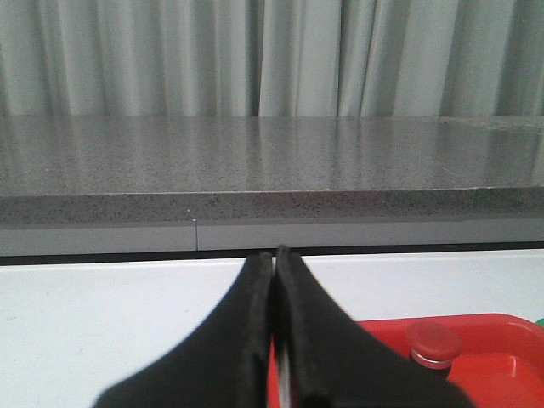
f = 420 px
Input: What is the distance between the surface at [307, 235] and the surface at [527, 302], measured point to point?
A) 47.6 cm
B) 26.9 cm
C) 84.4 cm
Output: B)
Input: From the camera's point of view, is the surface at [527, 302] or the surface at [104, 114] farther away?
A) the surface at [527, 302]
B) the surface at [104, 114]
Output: B)
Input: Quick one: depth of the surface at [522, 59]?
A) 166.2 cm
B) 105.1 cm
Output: B)
